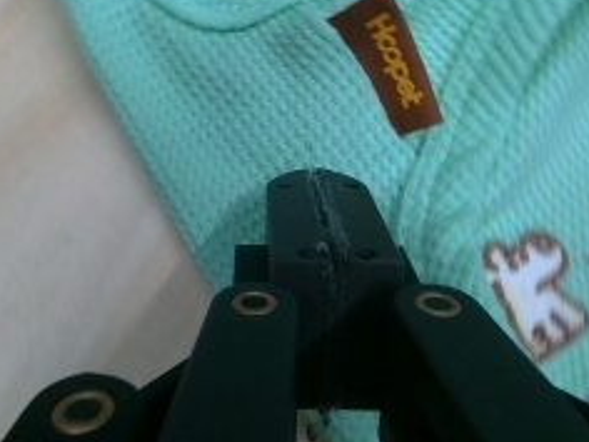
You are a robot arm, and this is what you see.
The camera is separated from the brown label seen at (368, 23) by 10.7 centimetres.
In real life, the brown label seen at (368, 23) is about 2.9 centimetres long.
